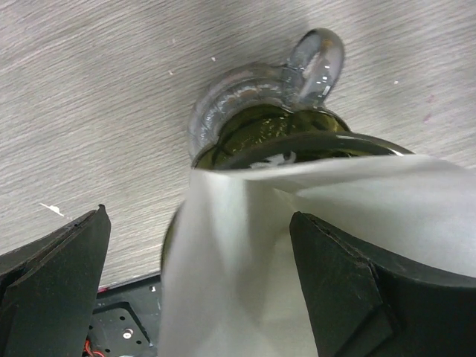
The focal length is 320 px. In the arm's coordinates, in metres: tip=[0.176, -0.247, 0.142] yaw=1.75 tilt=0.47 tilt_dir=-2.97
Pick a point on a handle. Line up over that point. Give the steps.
Handle: at (314, 63)
Where the gripper would land: (202, 139)
Error right in the picture ≈ 0.063 m
Error up in the picture ≈ 0.065 m
Picture right, in the arm's axes = (cos(yaw), sin(yaw)) = (cos(1.75), sin(1.75)) = (-0.178, 0.984)
Picture up, in the arm's axes = (-sin(yaw), cos(yaw)) = (-0.984, -0.178)
Move = error right * picture right + error up * picture up = 0.063 * (-0.178, 0.984) + 0.065 * (-0.984, -0.178) = (-0.075, 0.050) m
Goal = tip + move = (0.176, -0.247) + (-0.075, 0.050) = (0.101, -0.197) m
Length of the move = sqrt((-0.075)^2 + 0.050^2) = 0.090 m
Lined up to begin with (within 0.02 m)? 0.090 >= 0.02, so no
